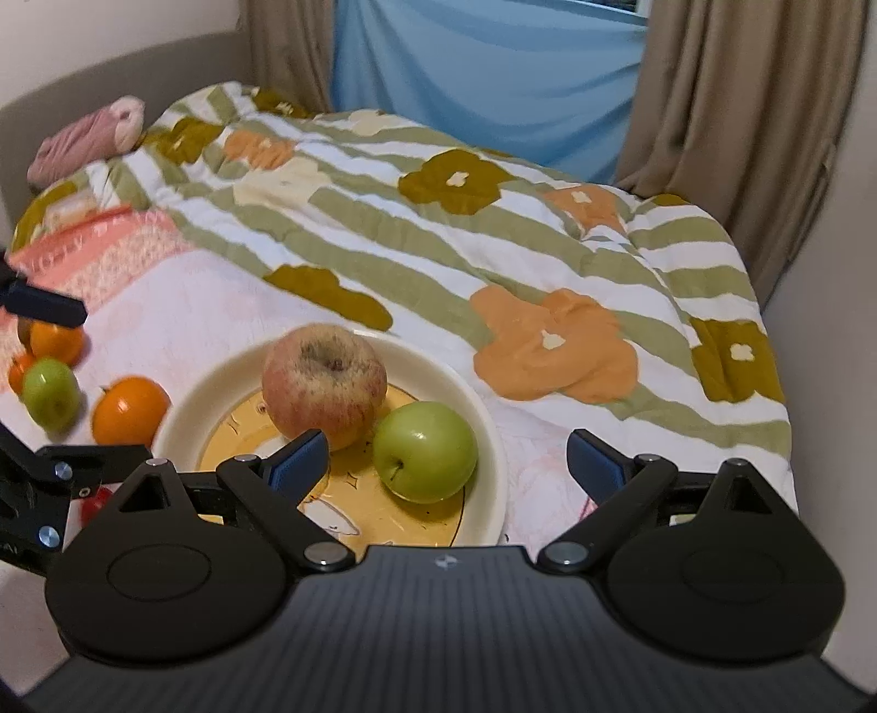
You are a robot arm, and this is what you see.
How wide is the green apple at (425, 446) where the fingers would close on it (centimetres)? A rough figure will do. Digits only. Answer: 5
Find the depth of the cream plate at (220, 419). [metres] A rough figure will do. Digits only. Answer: 0.23
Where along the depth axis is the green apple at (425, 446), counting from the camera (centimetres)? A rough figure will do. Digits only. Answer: 19
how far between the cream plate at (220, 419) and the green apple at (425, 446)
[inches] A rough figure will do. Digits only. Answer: 6
